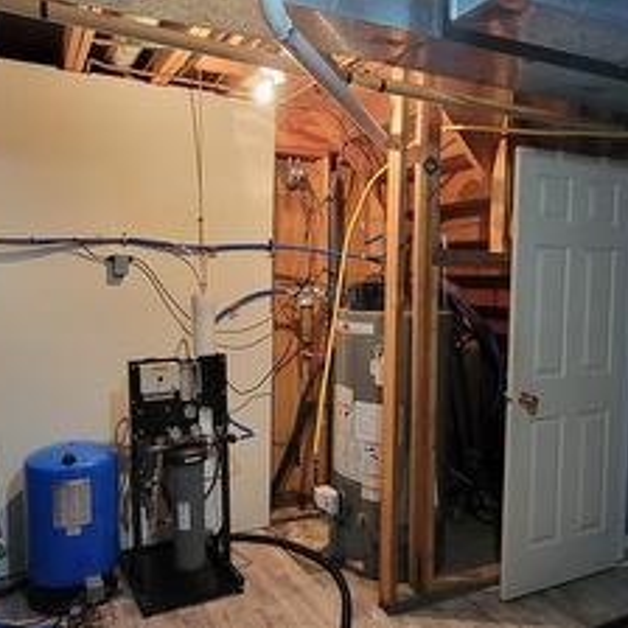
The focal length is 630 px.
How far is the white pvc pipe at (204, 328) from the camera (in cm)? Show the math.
Edges: (201, 292), (203, 355)
Physical span ≈ 31.9 cm
Apparent span = √((203 - 201)² + (355 - 292)²) = 63 px
Distance = focal length × physical span / apparent span = 630 × 31.9 / 63 = 319.0 cm
